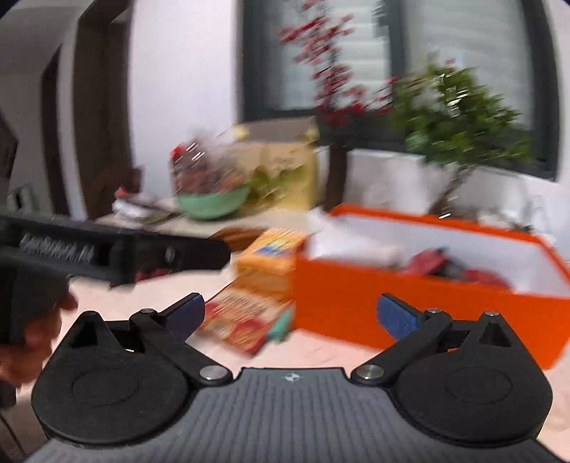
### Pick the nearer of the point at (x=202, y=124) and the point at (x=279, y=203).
the point at (x=279, y=203)

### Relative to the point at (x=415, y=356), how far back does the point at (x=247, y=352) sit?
~17.8 cm

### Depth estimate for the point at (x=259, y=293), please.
~32.4 cm

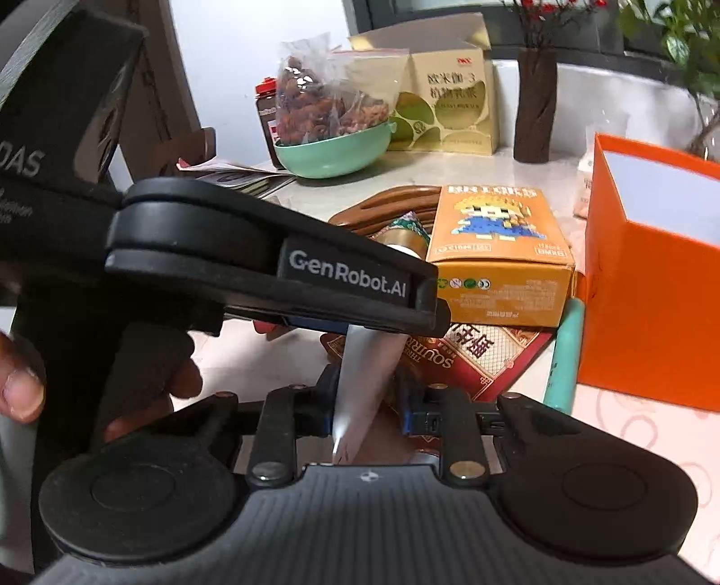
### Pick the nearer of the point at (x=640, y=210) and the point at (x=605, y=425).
the point at (x=605, y=425)

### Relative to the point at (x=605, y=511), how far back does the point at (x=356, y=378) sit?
~7.2 cm

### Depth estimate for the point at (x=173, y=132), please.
~143.4 cm

